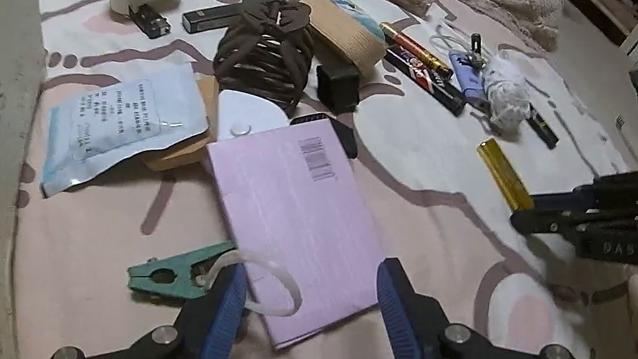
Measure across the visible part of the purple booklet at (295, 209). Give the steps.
Actual size ~ 9.4 cm
Edge pixels: (266, 131), (338, 321)
Size in pixels = sqrt((338 - 266)**2 + (321 - 131)**2) = 203 px
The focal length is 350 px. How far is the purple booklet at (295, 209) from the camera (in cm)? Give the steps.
Distance = focal length * actual size / size in pixels = 350 * 9.4 / 203 = 16.2 cm
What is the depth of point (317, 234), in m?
0.15
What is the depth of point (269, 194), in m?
0.15
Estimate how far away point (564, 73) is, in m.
0.44
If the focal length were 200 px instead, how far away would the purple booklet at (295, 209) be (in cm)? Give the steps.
Distance = focal length * actual size / size in pixels = 200 * 9.4 / 203 = 9.3 cm
